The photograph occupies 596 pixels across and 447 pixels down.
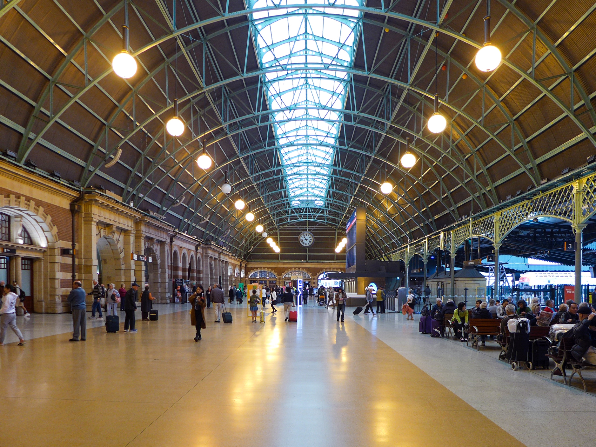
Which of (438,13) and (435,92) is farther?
(435,92)

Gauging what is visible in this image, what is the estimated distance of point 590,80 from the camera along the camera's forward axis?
617 inches

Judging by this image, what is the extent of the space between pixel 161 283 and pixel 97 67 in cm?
2057

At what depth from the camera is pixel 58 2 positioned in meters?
15.5

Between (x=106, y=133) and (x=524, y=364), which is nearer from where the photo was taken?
(x=524, y=364)

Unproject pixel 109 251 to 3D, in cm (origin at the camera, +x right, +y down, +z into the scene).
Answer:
(-1147, 173, 2793)

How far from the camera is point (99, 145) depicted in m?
23.8

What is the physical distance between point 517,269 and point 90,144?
32864 millimetres

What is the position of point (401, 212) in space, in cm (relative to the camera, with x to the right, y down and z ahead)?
(966, -100, 4293)

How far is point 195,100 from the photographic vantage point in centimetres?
2514

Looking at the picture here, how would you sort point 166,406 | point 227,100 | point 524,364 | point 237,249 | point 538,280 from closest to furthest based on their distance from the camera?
point 166,406 < point 524,364 < point 227,100 < point 538,280 < point 237,249

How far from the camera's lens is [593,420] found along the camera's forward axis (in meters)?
6.08

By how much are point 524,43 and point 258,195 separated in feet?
130

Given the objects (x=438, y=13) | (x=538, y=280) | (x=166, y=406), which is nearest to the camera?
(x=166, y=406)

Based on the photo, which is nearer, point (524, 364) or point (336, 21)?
point (524, 364)

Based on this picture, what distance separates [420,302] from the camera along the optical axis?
32055mm

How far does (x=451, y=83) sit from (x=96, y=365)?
19.8 metres

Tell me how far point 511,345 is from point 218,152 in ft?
94.6

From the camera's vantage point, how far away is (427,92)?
22424 millimetres

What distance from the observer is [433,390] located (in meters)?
7.72

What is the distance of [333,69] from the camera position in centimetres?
2163

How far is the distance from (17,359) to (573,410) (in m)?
10.5

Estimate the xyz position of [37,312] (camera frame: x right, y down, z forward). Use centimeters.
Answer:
(-1253, 429, 2217)
